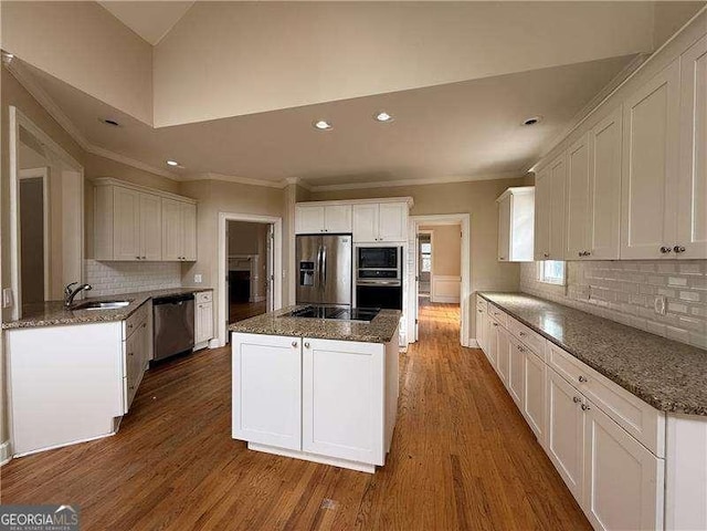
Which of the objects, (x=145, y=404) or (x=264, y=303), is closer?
(x=145, y=404)

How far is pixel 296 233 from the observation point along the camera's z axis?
15.0 ft

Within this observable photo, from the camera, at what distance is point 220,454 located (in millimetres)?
2084

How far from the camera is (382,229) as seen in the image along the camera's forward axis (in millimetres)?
4285

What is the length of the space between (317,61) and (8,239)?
2.53m

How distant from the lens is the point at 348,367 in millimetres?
1859

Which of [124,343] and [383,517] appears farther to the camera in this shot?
[124,343]

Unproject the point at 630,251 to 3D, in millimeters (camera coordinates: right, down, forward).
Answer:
(1502, -75, 1639)

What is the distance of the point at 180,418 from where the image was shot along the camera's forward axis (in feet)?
8.33

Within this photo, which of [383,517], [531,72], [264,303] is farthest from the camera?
[264,303]

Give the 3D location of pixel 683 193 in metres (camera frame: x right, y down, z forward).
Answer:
(1.45, -0.32, 1.32)

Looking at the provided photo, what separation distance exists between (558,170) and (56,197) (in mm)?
4768

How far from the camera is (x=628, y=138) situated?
168cm

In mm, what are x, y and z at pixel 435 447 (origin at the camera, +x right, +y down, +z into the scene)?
(591, 1304, 2166)

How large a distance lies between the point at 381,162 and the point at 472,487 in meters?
3.39

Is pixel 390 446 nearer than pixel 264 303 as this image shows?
Yes

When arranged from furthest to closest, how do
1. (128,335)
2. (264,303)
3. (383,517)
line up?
(264,303) → (128,335) → (383,517)

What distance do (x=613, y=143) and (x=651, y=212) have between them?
1.84 ft

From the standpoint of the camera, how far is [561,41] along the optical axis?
191 centimetres

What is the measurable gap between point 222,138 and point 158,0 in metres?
1.13

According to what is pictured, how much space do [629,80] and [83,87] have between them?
12.0ft

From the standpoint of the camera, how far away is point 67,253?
10.3 ft

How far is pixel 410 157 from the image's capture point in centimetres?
371
